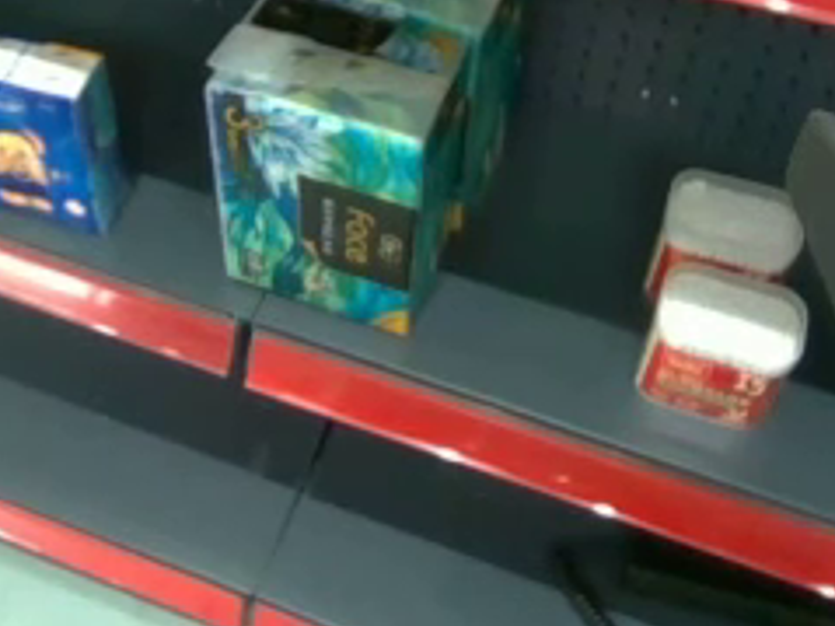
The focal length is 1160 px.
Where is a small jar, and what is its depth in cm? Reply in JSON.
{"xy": [721, 354], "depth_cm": 65.9}
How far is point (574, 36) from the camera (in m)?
0.806
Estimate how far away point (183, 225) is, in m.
0.789
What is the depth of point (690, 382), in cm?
68.4
